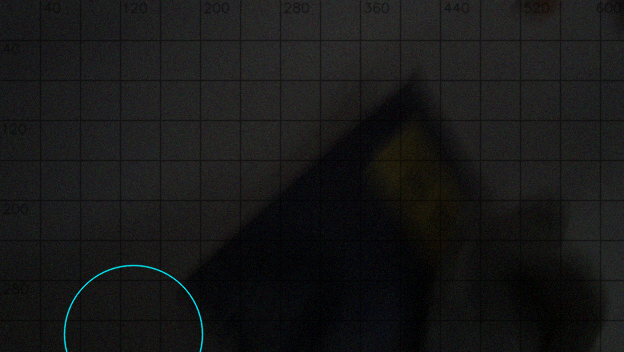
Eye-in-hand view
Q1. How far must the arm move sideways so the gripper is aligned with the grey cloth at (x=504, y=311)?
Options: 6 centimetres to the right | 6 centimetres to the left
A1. 6 centimetres to the right

